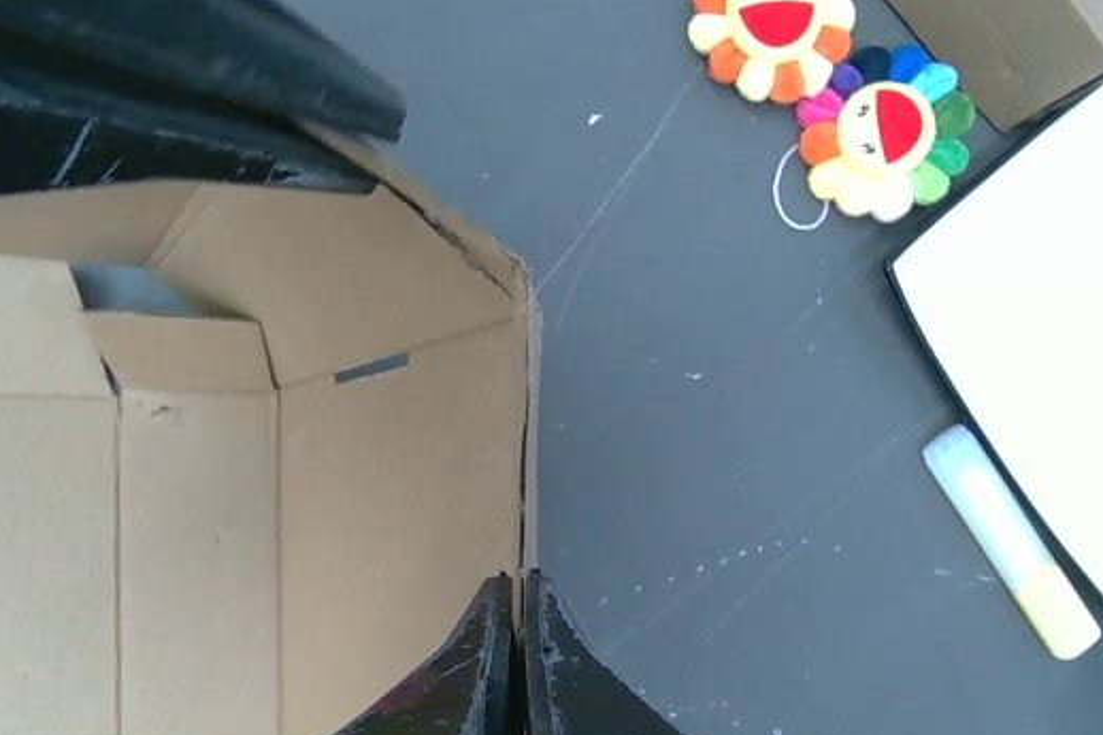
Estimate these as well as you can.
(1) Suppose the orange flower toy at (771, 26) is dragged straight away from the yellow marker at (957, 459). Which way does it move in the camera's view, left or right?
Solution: Left
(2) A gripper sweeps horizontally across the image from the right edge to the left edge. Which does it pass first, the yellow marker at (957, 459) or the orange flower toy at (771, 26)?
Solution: The yellow marker
